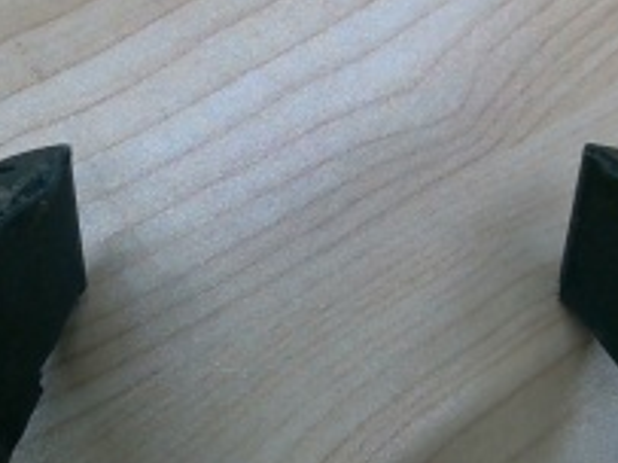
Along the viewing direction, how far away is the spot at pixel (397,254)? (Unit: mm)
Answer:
Somewhere near 105 mm.
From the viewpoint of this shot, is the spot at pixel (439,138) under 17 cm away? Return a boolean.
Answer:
true
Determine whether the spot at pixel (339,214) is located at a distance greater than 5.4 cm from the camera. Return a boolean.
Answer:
true
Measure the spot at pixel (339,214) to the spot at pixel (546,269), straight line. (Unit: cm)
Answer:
3.3 cm or so.
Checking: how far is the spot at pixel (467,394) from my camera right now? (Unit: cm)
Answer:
Around 9.7 cm.
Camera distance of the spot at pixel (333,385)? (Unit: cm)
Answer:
It's about 9.7 cm away.
